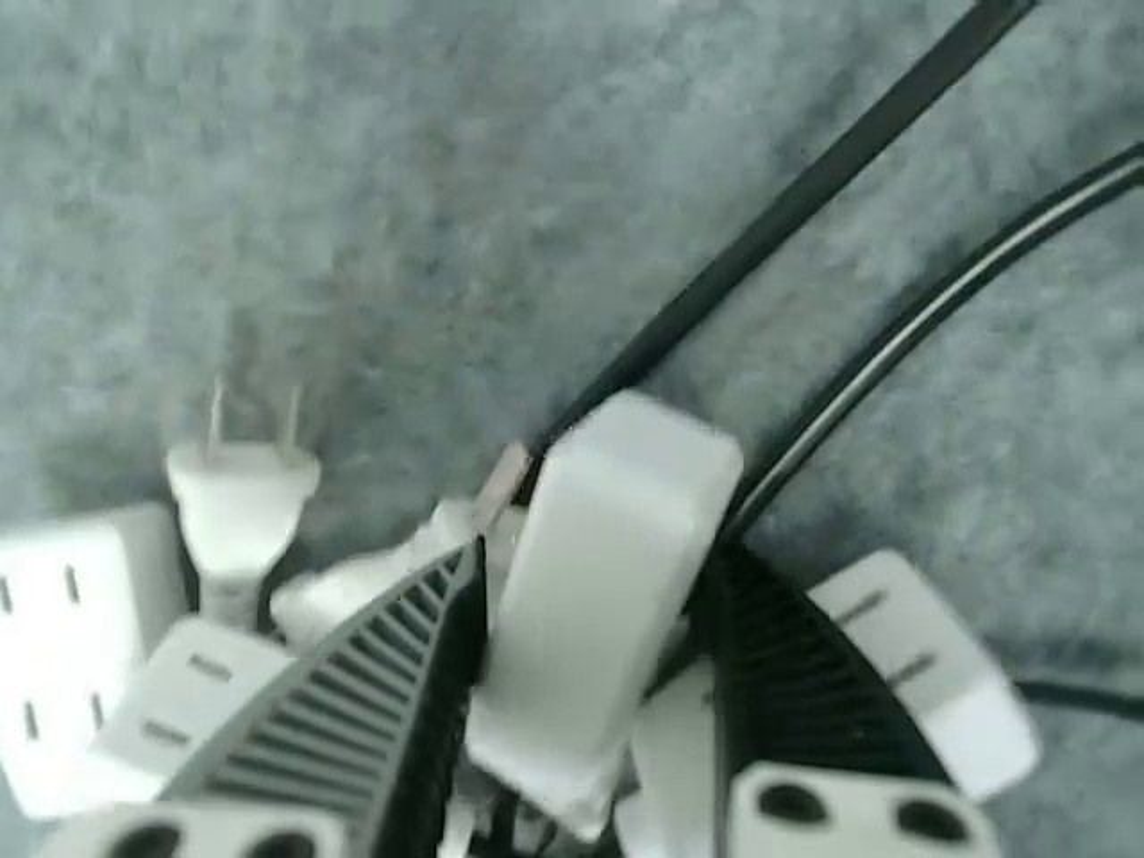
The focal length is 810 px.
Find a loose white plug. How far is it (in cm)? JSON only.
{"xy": [242, 503], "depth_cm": 14.0}
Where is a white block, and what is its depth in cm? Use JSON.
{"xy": [617, 492], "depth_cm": 10.4}
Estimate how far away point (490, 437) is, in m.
0.133
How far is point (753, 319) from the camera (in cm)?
12.1
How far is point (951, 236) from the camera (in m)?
0.113
